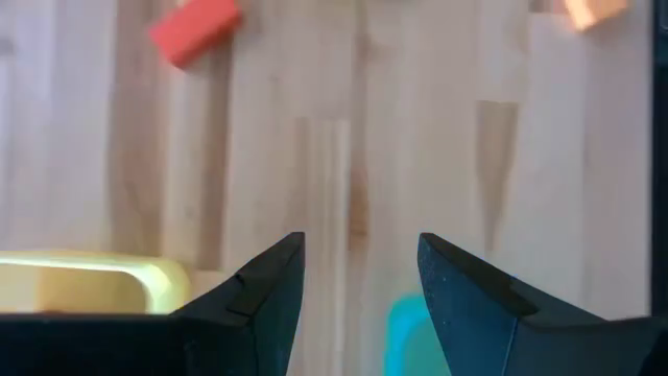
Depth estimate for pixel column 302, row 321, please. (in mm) 244 millimetres
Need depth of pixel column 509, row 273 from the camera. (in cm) 24.9 centimetres
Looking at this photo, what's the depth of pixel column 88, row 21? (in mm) 245 millimetres
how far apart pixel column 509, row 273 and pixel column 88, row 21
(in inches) 14.2 inches
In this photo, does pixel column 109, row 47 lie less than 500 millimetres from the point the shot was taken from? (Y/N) Y
